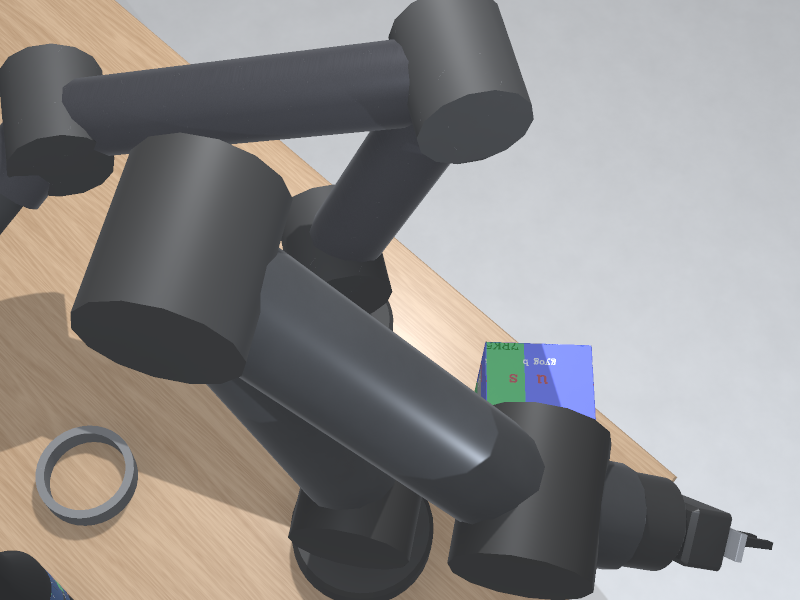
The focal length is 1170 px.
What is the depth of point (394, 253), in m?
1.249
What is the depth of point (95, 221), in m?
1.256
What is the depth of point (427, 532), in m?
1.074
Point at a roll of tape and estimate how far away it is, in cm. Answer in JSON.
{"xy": [67, 444], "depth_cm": 112.6}
